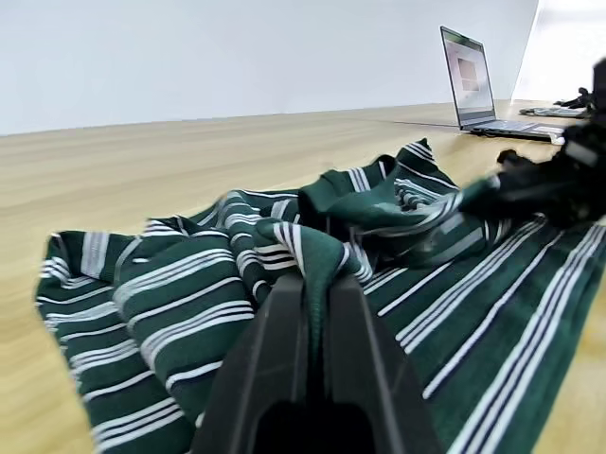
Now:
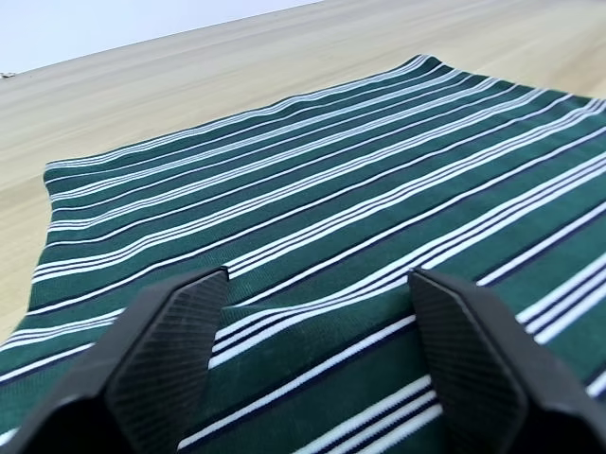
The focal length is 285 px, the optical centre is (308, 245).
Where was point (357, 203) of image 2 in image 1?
moved
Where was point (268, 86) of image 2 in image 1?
[199, 170]
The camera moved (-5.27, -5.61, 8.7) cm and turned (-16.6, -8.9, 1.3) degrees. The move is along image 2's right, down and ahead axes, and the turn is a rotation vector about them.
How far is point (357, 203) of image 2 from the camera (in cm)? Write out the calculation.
Match in image 1: it moved, so can't triangulate
Estimated depth ~ 13.8 cm
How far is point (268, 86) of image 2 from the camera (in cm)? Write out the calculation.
Match in image 1: (199, 170)
Lens distortion: small
Corrected for the turn = (199, 170) rotated by (16.6, 8.9, -1.3) degrees = (235, 80)
Disparity in x = 235 - 268 = -33 px
Pixels from centre = 235 - 308 = -73 px
Depth = (focal length * move right - pixels from centre * move ahead) / disparity = (285 * (-5.27) - (-73) * 8.7) / (-33) = (-1501.95 - (-635.1)) / (-33) = -866.85 / (-33) = 26.3 cm
